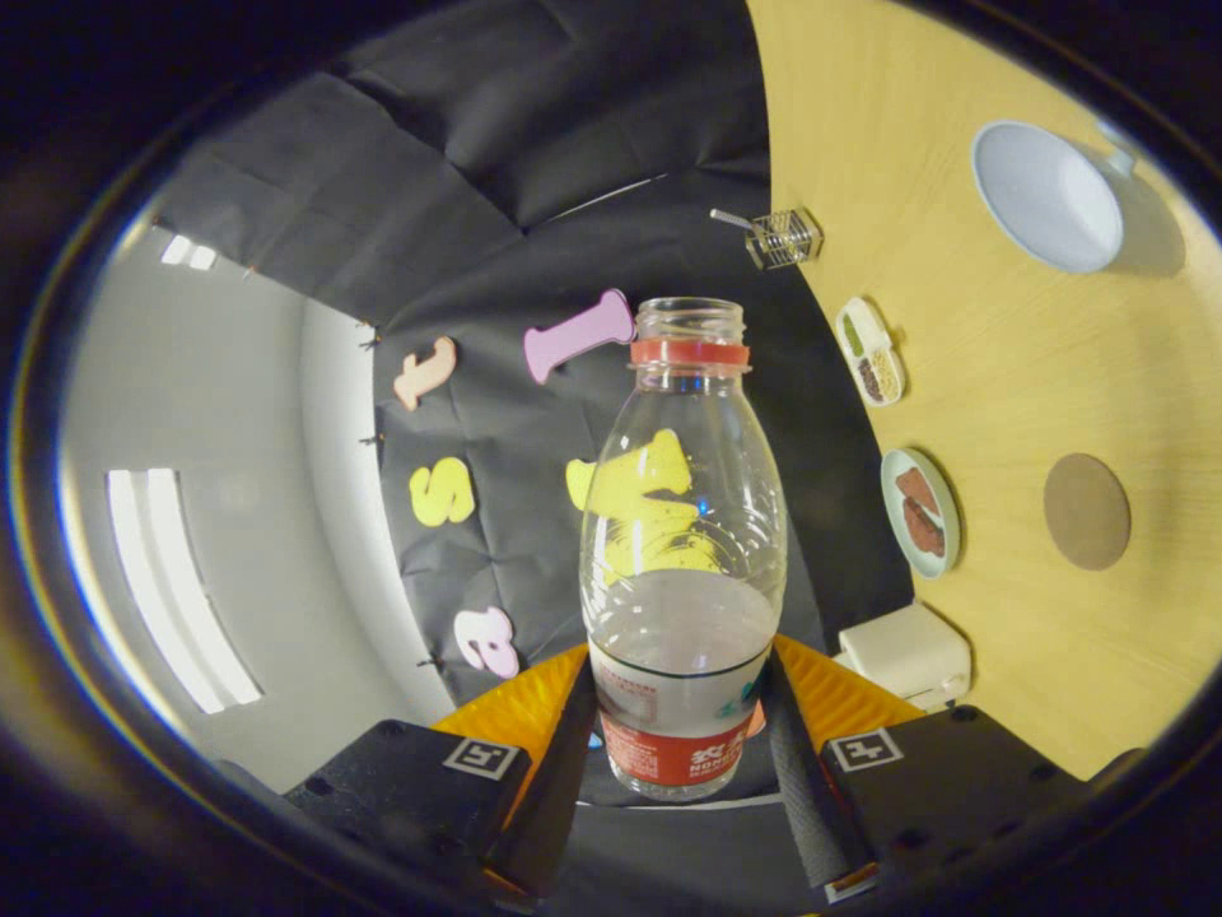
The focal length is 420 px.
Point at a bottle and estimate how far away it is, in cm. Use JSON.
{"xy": [686, 498], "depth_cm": 9.5}
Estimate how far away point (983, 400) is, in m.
0.28
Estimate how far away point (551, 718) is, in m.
0.09
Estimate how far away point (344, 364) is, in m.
1.27
